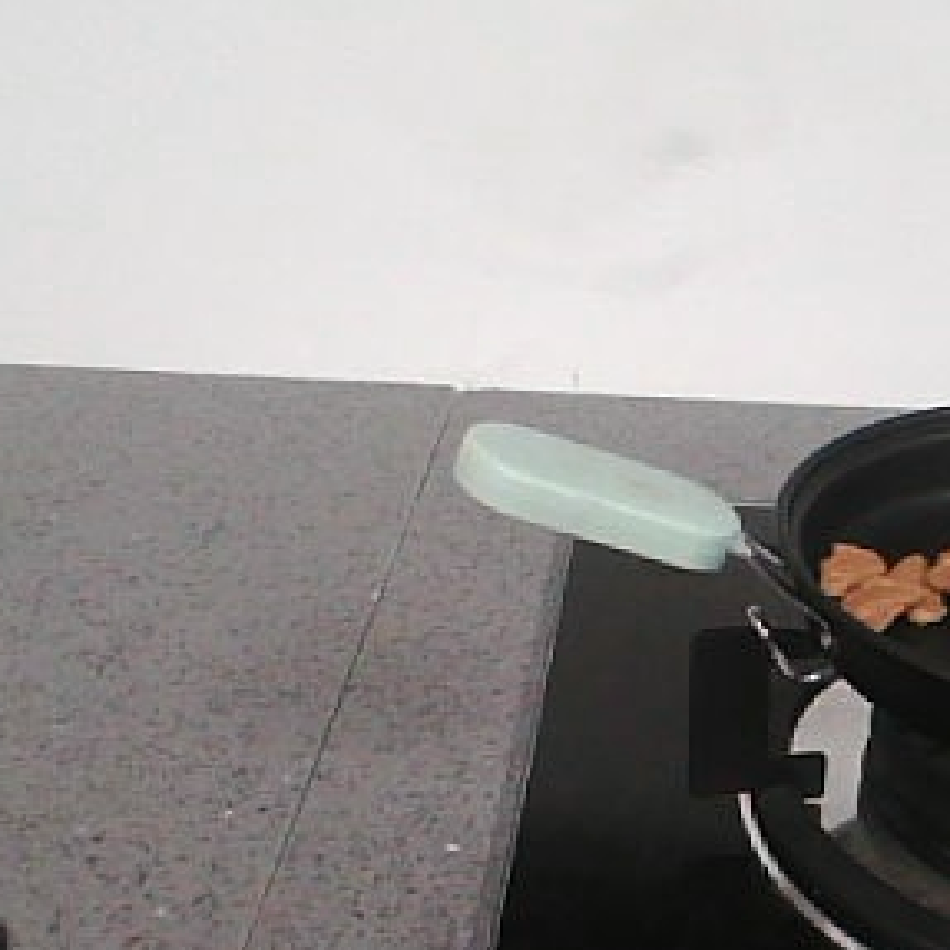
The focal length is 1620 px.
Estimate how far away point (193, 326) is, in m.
0.67
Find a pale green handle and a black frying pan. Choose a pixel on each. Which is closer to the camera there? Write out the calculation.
Pale green handle: pixel (557, 484), depth ≈ 34.6 cm
Black frying pan: pixel (905, 484), depth ≈ 44.9 cm
Comparison: 34.6 < 44.9
Closer to the camera: pale green handle
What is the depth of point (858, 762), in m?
0.43
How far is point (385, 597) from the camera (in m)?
0.54
